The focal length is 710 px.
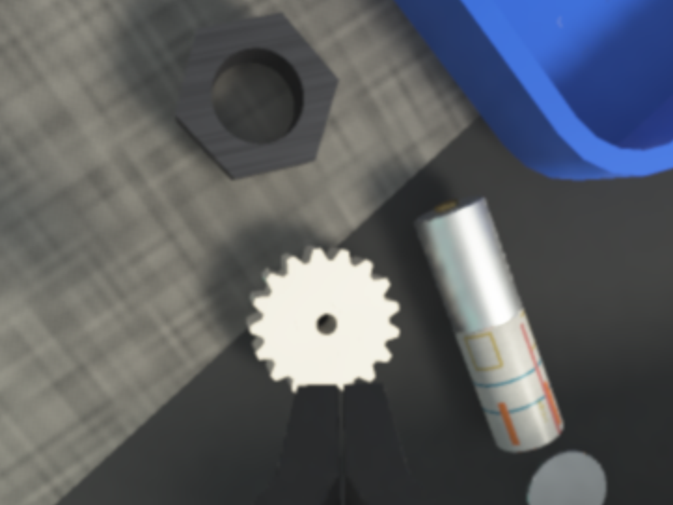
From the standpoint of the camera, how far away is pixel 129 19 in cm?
17.0

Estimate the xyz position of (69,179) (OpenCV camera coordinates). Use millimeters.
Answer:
(-62, -17, 170)

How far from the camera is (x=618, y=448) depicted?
0.665 feet

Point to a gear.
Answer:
[338, 336]

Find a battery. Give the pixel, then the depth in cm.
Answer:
(489, 323), 17.3 cm

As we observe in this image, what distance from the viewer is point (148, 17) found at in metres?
0.171

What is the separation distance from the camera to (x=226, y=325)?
7.04 inches

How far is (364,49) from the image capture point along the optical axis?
18.1 cm

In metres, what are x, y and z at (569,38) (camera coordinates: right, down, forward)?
(0.060, -0.054, 0.188)

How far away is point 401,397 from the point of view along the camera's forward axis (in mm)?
189

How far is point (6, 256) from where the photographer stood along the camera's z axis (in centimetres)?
16.8

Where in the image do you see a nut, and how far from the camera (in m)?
[282,58], 0.162 m

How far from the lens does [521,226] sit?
0.630 feet

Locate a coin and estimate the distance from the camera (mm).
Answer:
(565, 491), 198 mm
